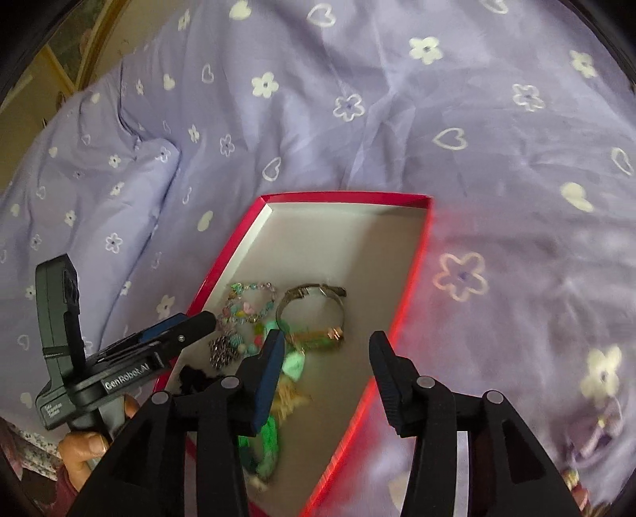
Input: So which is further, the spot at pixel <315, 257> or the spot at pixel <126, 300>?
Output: The spot at pixel <126, 300>.
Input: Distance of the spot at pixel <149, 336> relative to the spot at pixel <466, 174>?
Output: 13.4 inches.
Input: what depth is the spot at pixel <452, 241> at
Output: 7.1 inches.
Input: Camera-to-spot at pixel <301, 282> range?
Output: 9.0 inches.
